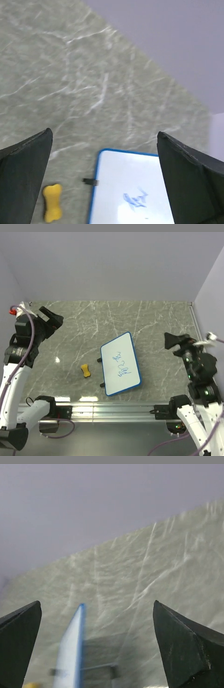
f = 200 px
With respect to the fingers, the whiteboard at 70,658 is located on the left.
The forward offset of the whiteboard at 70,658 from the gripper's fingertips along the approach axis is 44 millimeters.
